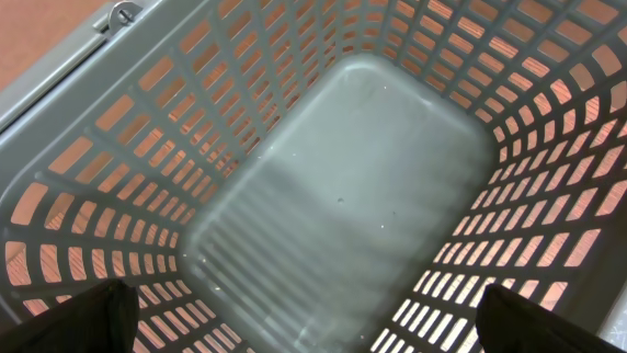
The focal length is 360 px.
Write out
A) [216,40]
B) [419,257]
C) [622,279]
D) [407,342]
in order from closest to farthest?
[622,279] < [216,40] < [407,342] < [419,257]

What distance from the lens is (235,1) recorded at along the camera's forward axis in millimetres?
214

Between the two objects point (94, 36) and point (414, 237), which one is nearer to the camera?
point (94, 36)

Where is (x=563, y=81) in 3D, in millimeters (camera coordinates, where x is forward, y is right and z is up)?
(284, 197, 75)

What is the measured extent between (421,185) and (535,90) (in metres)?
0.135

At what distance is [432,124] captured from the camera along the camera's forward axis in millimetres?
399

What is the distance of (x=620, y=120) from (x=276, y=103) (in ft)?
0.875

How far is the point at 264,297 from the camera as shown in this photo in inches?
13.85

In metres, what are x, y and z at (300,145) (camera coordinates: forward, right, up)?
(0.392, -0.014, 0.034)

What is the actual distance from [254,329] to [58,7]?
1.416 feet

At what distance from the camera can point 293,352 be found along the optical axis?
0.339 metres

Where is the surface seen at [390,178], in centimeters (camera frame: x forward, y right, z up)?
(38.3, 8.2, -0.2)

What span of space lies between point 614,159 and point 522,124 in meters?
0.132

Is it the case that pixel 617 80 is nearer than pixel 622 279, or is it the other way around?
pixel 622 279

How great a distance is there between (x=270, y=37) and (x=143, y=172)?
137 mm

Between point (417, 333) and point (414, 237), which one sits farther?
point (414, 237)

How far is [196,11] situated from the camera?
193mm

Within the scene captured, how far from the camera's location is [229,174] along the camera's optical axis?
1.209 ft

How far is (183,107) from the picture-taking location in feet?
0.796

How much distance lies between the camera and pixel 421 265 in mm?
360

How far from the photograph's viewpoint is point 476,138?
395 millimetres

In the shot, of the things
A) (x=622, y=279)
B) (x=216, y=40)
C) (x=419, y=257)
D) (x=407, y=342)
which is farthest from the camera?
(x=419, y=257)

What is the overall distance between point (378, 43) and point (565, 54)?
175 mm
